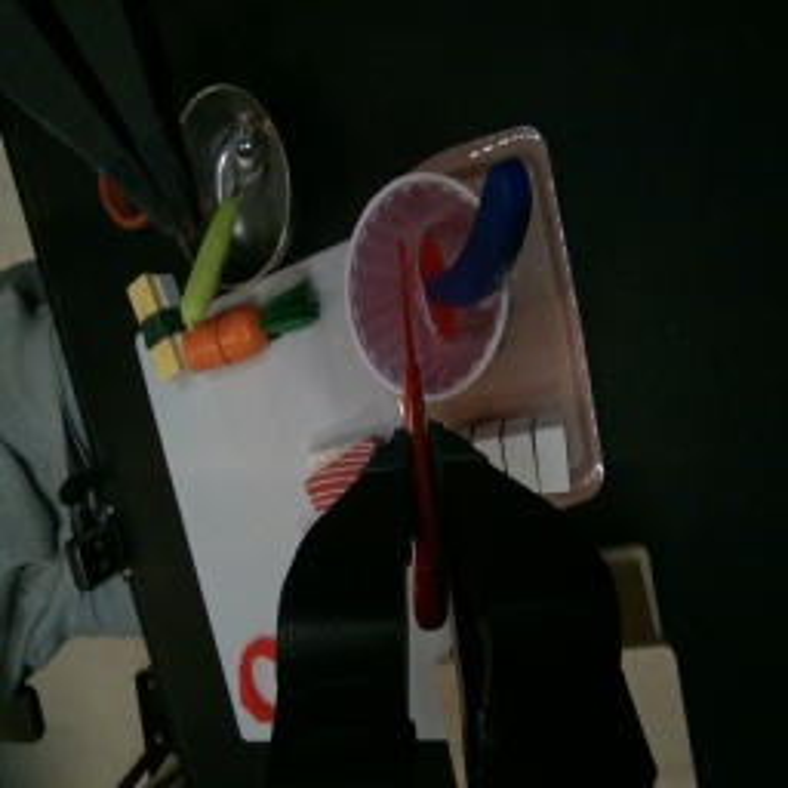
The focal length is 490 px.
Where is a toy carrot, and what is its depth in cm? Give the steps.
Position in the image: (235, 333)
Edges: (185, 355), (314, 304)
Apparent size = sqrt((314 - 185)**2 + (355 - 304)**2) = 139 px
Real size ~ 12.9 cm
Distance = focal length * real size / apparent size = 490 * 12.9 / 139 = 45.5 cm
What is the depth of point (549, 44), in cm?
34.8
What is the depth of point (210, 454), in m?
0.500
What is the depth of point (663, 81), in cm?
32.9
